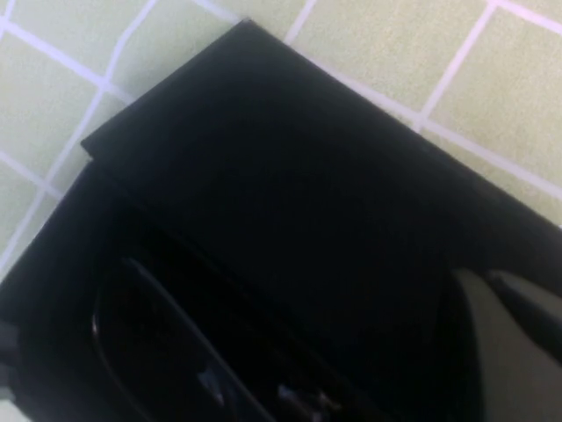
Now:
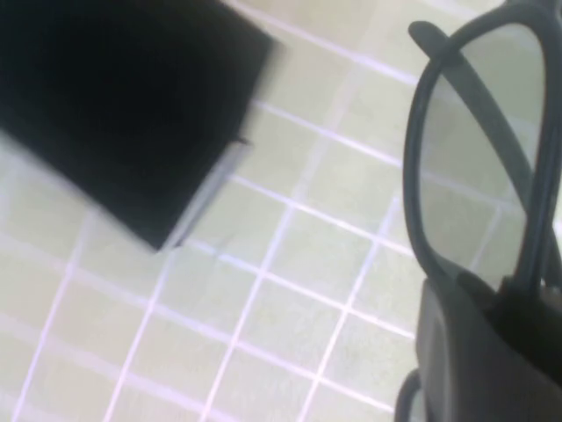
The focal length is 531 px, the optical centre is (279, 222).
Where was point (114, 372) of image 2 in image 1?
out of view
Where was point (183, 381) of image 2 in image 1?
out of view
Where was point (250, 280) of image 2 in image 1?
out of view
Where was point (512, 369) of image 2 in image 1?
on the gripper
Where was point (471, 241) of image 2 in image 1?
out of view
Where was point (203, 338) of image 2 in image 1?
out of view
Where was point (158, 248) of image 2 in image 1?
out of view
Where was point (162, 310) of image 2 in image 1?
out of view
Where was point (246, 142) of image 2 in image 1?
out of view
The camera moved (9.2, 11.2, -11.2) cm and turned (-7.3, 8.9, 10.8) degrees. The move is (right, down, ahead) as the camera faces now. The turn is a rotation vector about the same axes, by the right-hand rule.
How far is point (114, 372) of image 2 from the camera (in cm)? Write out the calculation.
In image 1: out of view, so can't triangulate
Estimated depth ~ 28.8 cm
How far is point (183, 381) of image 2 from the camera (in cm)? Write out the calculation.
In image 1: out of view, so can't triangulate
Estimated depth ~ 28.6 cm
